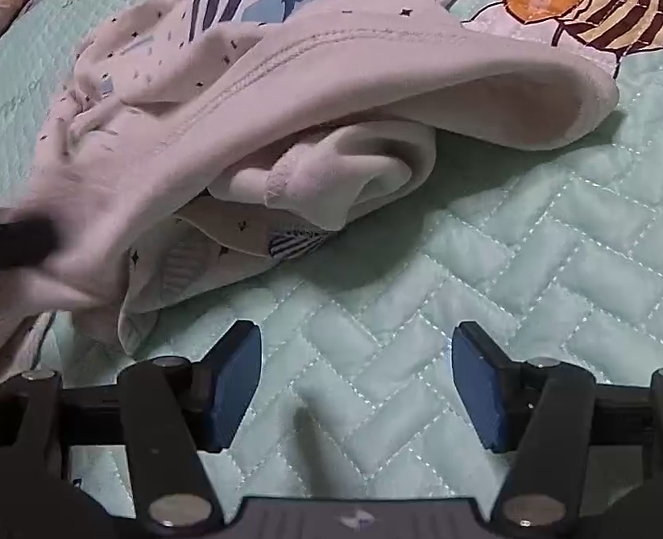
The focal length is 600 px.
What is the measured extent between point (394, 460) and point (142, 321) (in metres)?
0.13

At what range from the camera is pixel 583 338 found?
0.15 m

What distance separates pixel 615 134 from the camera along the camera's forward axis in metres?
0.17

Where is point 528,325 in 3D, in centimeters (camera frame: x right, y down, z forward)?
(5.3, 1.6, 15.8)

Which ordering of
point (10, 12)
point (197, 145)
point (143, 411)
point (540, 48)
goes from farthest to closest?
point (10, 12) > point (197, 145) > point (540, 48) > point (143, 411)

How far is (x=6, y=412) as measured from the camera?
0.08 m

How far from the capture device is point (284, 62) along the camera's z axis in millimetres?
186

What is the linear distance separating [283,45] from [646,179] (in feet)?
0.40

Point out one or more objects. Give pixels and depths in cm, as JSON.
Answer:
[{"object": "sweatshirt", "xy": [358, 87], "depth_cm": 17.0}]

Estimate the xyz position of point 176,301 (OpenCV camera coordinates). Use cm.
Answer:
(-6.1, 1.3, 23.2)

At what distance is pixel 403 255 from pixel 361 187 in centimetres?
2.8

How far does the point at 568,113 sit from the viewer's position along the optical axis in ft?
0.56

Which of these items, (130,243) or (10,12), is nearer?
(130,243)

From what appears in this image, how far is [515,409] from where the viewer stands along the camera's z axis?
0.311ft

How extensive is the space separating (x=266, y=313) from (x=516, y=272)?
9.2 centimetres

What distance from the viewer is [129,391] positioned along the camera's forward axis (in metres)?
0.09

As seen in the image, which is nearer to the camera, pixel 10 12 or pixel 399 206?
pixel 399 206

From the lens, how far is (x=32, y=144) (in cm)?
49.6
